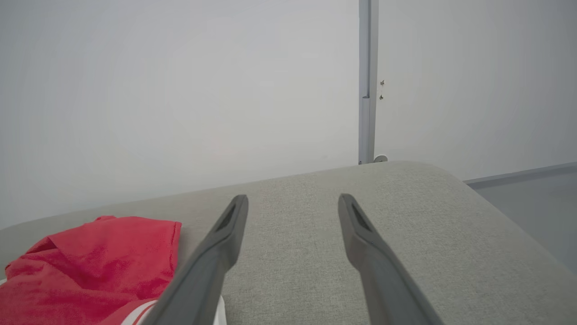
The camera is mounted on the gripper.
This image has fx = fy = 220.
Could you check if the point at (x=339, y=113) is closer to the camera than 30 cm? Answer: Nope.
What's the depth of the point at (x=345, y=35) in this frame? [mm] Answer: 520
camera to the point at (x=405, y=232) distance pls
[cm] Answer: 30.6
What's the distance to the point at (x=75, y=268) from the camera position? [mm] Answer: 248
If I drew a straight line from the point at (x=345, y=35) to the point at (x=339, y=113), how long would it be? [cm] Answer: 18.6
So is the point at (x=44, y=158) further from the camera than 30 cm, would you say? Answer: Yep.
